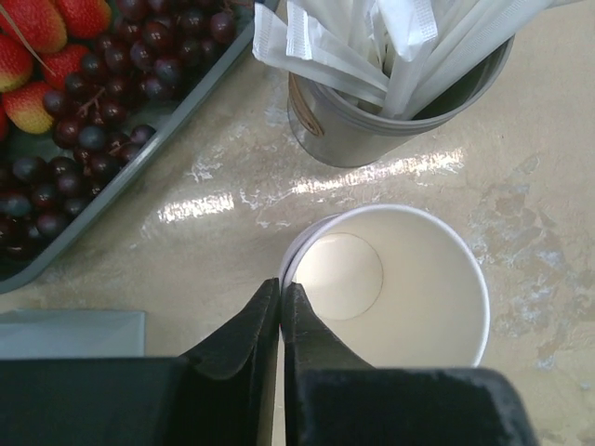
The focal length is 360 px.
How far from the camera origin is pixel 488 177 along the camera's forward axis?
335 millimetres

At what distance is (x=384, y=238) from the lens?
191mm

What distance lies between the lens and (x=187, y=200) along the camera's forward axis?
0.317 meters

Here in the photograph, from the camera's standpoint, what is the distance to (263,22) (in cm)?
10.9

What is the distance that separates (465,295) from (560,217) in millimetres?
256

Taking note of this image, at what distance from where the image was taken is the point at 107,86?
0.270 meters

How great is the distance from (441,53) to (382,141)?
5.4 centimetres

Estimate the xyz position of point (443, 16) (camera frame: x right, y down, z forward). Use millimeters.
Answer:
(70, -104, 178)

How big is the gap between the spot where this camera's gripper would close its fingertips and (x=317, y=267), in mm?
72

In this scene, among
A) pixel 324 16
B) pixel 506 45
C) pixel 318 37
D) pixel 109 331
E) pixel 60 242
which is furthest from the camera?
pixel 109 331

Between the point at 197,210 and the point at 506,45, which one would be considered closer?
the point at 506,45

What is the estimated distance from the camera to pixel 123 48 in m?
0.260

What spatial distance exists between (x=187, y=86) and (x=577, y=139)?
355 mm

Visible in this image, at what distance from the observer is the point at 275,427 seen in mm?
328

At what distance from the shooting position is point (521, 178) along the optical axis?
0.337 metres

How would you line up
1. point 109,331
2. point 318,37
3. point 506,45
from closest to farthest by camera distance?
1. point 318,37
2. point 506,45
3. point 109,331

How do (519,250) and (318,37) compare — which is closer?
(318,37)

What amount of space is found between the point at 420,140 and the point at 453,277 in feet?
0.657

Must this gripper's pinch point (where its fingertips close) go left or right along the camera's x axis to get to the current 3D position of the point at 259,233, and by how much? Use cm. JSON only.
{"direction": "left", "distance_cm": 3.1}

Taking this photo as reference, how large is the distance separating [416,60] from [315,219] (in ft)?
0.698

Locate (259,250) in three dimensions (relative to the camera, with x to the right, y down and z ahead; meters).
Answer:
(-0.039, 0.022, 0.323)

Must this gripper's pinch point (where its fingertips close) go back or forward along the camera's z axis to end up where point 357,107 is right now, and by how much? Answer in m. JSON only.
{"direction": "forward", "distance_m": 0.035}

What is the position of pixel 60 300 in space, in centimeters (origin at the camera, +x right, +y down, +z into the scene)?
(-21.2, 6.5, 31.3)

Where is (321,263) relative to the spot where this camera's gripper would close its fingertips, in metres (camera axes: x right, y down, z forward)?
(0.019, -0.002, 0.070)

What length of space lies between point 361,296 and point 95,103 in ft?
0.829

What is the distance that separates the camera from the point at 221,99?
31.6 cm

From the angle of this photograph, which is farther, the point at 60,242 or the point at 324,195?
the point at 324,195
